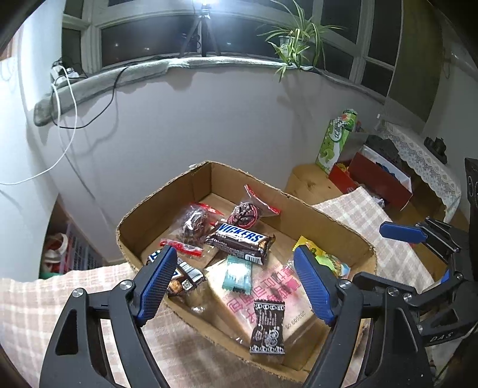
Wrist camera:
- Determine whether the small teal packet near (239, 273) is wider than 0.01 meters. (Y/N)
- Y
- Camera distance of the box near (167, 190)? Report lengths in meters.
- The depth is 0.210 meters.
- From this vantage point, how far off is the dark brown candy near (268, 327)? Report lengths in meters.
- It's roughly 0.114 meters from the lens.
